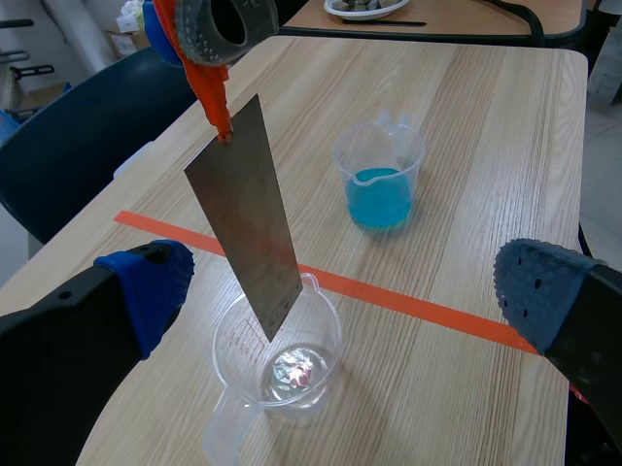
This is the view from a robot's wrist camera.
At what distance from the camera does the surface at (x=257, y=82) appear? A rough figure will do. 27 inches.
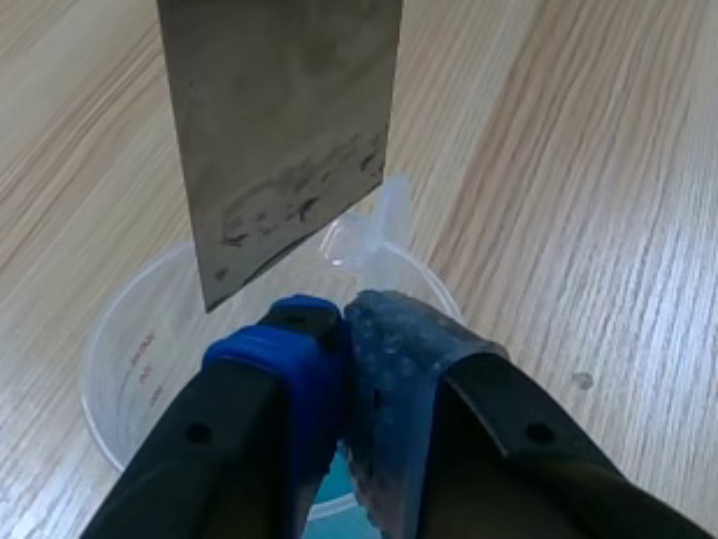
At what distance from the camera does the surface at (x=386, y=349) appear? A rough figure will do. 5 inches.
